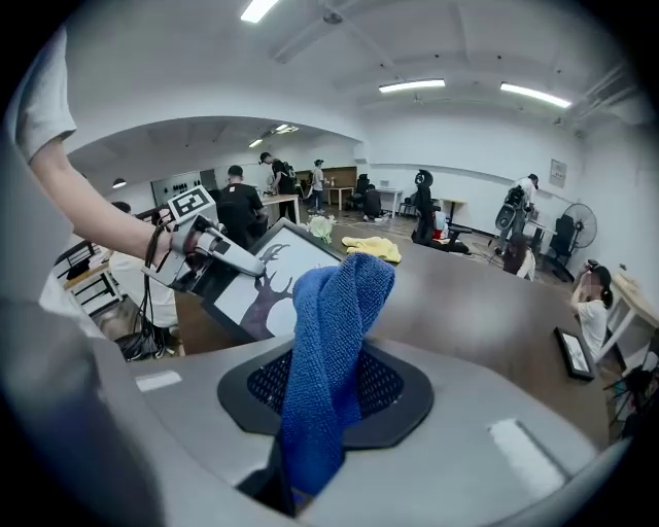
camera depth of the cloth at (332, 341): 6.9 cm
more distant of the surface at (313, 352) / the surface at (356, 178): the surface at (356, 178)
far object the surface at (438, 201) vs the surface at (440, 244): the surface at (438, 201)
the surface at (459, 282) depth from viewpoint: 38.0 cm
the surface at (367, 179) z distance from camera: 416.8 cm
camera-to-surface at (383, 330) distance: 27.0 cm
